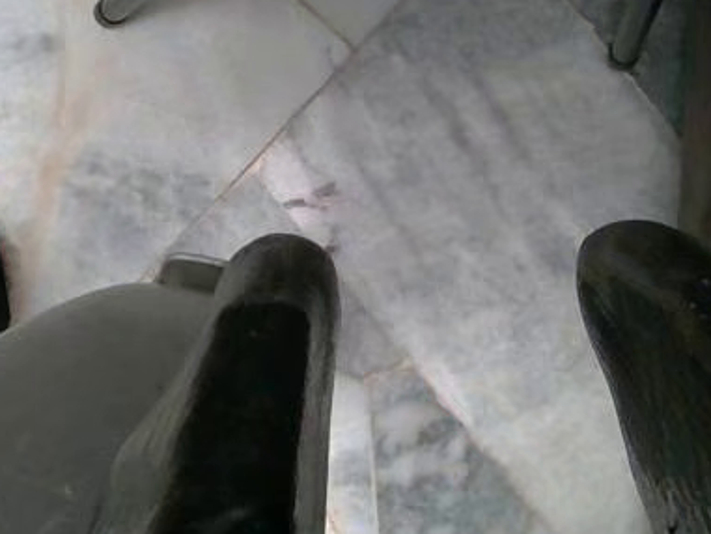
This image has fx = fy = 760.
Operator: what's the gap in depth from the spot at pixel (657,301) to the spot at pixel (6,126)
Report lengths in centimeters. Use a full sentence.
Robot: The distance from the camera to the spot at pixel (6,126) minus the distance to the spot at pixel (657,301) comes out to 56cm.
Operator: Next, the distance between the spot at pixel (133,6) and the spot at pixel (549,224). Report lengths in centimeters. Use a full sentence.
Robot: Between the spot at pixel (133,6) and the spot at pixel (549,224), the distance is 39cm.
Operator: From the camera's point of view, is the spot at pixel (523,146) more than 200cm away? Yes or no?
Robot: No
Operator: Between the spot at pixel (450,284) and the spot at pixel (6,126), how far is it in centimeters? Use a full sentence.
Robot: The distance from the spot at pixel (6,126) to the spot at pixel (450,284) is 40cm.
